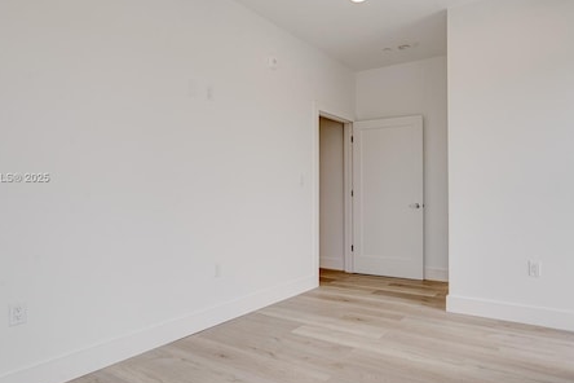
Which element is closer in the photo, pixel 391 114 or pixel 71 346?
pixel 71 346

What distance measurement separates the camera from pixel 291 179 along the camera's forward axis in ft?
14.3

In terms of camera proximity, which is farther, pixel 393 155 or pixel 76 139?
pixel 393 155

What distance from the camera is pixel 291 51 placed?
434 centimetres

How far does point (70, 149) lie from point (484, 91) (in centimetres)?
332

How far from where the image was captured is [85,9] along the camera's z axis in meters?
2.47

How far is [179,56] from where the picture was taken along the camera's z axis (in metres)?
3.07

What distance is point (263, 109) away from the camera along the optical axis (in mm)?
3940

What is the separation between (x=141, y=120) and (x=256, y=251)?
167 cm

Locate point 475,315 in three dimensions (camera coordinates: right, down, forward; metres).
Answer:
(1.67, 1.09, 3.55)

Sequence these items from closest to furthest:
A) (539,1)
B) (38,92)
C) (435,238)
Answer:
(38,92)
(539,1)
(435,238)

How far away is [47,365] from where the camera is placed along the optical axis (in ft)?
7.55

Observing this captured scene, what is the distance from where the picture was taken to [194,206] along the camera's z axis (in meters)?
3.20

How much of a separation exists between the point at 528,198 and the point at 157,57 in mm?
3176

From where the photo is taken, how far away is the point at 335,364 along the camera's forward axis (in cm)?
256

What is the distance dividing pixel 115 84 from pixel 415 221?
152 inches

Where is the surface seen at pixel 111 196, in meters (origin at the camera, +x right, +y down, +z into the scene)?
(-1.13, 0.03, 2.63)

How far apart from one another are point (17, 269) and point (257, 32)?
2.82 meters

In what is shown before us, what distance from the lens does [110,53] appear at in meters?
2.61

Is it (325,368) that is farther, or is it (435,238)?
(435,238)

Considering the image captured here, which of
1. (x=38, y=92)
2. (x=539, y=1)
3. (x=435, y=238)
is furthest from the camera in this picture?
(x=435, y=238)

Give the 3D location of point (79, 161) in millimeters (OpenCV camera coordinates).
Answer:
(-1252, -187, 2455)

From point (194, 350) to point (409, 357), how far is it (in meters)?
1.45
